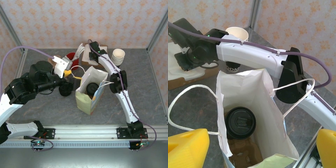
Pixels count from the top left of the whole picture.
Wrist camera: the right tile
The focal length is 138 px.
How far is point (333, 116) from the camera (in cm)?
37.8
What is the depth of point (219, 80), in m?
0.31
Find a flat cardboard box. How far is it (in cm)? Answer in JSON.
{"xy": [171, 82], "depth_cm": 49.8}
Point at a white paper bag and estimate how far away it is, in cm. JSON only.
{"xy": [245, 87], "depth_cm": 36.5}
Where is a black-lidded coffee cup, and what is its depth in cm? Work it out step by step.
Location: (240, 121)
Edges: (240, 106), (240, 139)
Size in pixels = 139 - 106 = 33 px
Physical size ≈ 8.8 cm
Depth = focal length · physical size / size in pixels = 138 · 8.8 / 33 = 36.8 cm
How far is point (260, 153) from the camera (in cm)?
43.2
